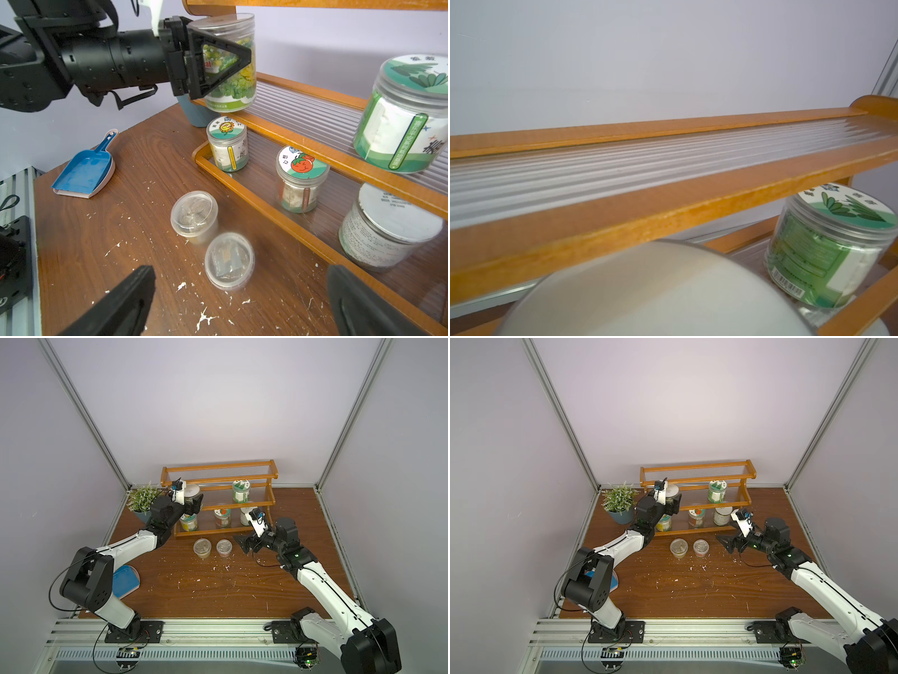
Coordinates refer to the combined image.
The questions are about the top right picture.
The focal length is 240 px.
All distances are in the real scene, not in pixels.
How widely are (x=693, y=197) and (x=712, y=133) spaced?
4.02 inches

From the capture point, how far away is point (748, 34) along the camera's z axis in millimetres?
413

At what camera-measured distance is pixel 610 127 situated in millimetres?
152

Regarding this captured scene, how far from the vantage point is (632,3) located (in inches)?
12.53

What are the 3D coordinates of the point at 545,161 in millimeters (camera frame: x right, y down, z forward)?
(-62, -2, 110)

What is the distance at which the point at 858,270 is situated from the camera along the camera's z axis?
20.5 centimetres

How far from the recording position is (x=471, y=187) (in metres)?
0.085

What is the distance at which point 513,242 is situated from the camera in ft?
0.179

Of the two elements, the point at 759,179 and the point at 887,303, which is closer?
the point at 759,179

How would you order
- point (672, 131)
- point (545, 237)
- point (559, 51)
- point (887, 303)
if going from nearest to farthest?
1. point (545, 237)
2. point (672, 131)
3. point (887, 303)
4. point (559, 51)

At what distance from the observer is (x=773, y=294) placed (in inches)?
2.96

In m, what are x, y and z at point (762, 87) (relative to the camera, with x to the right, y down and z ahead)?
(0.154, -0.129, 0.468)

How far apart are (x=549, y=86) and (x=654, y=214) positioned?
0.295 metres

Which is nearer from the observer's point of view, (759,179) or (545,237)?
(545,237)

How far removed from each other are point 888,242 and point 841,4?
432 mm

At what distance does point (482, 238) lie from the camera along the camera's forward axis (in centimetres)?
5.4

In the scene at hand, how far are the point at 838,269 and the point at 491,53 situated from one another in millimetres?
396

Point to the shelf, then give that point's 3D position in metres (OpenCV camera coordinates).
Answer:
[639,211], at (-0.011, 0.013, 0.074)
